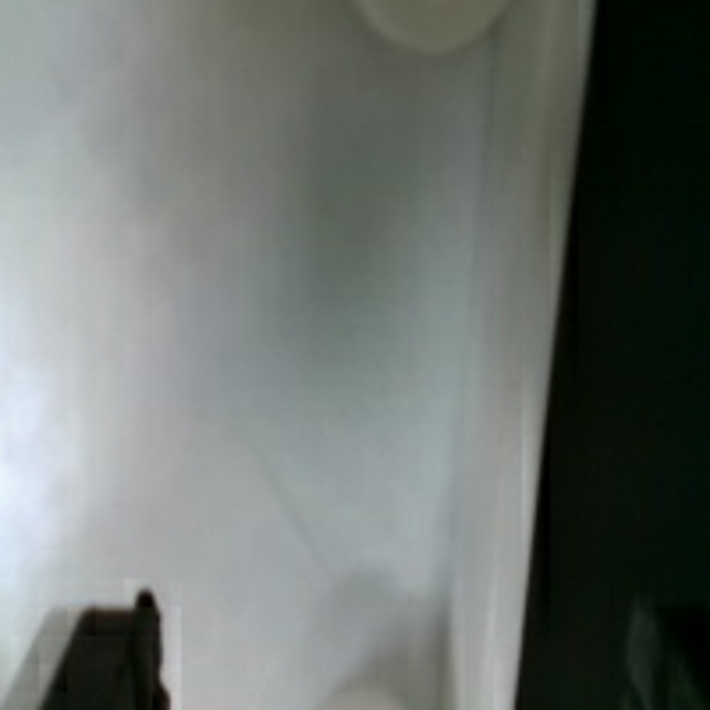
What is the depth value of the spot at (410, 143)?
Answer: About 13.2 cm.
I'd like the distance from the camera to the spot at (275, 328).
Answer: About 13.7 cm.
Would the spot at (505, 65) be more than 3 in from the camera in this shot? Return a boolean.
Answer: True
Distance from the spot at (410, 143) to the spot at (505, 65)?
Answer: About 2.4 cm.
